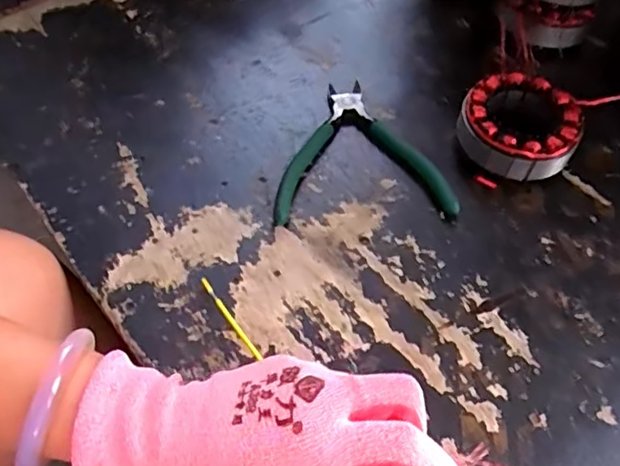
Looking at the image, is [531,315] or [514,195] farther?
[514,195]

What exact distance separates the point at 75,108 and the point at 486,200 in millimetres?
337

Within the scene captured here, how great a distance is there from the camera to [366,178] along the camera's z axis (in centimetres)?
43.5

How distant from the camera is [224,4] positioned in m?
0.55

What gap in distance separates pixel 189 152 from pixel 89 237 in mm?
99

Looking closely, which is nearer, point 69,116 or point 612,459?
point 612,459

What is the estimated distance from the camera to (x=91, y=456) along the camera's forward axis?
24.2 centimetres

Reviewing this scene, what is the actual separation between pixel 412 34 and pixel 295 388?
0.39 metres

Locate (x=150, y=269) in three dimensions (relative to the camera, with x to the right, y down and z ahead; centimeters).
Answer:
(-10.7, 2.4, 38.4)

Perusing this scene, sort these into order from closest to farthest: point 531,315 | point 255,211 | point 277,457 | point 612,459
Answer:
1. point 277,457
2. point 612,459
3. point 531,315
4. point 255,211

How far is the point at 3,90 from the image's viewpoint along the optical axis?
483mm

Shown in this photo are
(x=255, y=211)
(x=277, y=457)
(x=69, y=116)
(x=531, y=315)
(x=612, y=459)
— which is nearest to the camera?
(x=277, y=457)

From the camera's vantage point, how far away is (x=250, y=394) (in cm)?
24.8

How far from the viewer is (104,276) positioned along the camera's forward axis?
38.3 cm

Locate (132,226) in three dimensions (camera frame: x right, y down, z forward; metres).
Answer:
(-0.125, -0.004, 0.403)

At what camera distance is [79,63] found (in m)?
0.49

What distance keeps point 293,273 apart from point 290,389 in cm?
14.5

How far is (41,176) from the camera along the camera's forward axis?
1.401 feet

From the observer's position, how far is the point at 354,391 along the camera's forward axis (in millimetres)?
247

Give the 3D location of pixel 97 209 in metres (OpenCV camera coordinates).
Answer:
(-0.153, -0.017, 0.410)

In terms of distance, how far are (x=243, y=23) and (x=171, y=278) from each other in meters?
0.27

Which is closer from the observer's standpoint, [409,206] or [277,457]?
[277,457]

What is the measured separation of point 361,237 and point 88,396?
0.706ft
